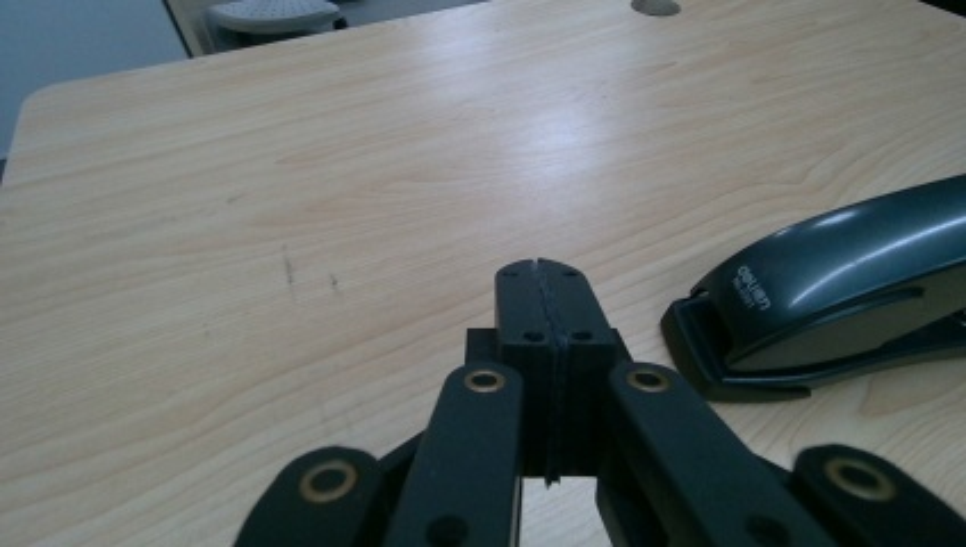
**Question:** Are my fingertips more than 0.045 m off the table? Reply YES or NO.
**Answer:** YES

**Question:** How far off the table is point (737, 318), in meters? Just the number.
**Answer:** 0.040

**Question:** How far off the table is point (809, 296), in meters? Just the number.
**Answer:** 0.056

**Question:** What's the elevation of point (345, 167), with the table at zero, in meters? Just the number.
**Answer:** 0.000

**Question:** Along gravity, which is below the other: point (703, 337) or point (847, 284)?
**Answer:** point (703, 337)

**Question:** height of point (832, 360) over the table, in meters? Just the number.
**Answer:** 0.019

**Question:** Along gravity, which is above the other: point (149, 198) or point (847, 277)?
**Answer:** point (847, 277)

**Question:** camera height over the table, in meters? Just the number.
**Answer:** 0.197

